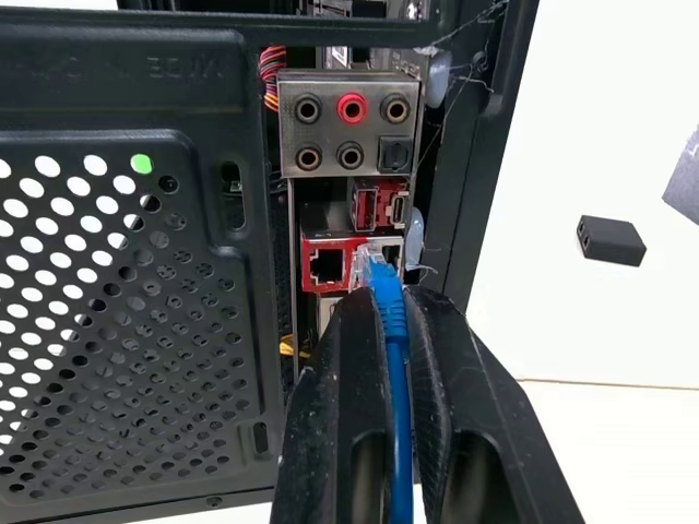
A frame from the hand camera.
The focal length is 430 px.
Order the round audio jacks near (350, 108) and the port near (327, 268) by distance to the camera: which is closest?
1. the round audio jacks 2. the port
1. the round audio jacks
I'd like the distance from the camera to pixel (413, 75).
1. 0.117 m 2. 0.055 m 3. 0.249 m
1. 0.117 m
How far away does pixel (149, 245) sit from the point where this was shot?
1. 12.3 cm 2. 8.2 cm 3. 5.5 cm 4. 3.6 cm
1. 12.3 cm
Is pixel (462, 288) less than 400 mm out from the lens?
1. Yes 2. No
1. Yes
